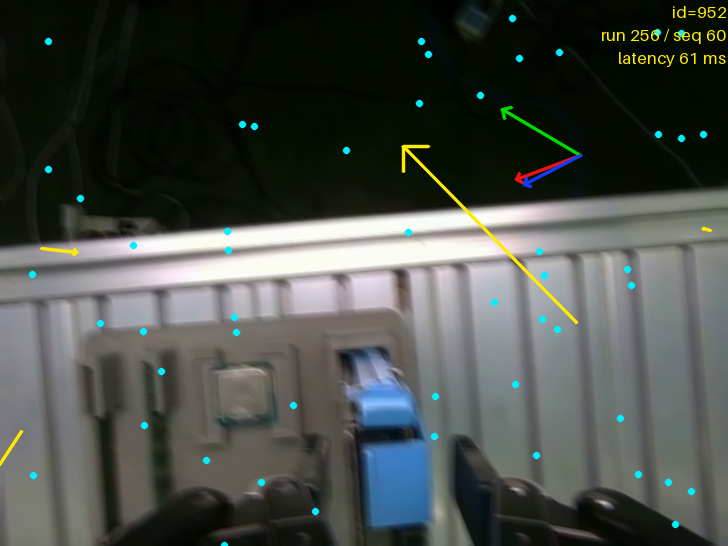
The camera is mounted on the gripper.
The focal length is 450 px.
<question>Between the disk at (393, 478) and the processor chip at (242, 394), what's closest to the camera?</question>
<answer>the disk</answer>
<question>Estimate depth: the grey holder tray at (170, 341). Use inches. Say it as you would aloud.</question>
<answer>eleven inches</answer>
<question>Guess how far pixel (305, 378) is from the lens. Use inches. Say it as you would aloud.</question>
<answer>eleven inches</answer>
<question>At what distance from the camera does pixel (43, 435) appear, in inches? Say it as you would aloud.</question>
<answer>twelve inches</answer>
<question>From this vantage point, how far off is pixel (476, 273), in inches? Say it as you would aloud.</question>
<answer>twelve inches</answer>
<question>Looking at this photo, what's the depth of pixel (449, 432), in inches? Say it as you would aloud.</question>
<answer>twelve inches</answer>
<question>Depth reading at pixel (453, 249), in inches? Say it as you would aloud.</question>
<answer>twelve inches</answer>
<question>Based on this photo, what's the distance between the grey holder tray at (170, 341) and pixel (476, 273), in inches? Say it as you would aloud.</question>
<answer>eight inches</answer>
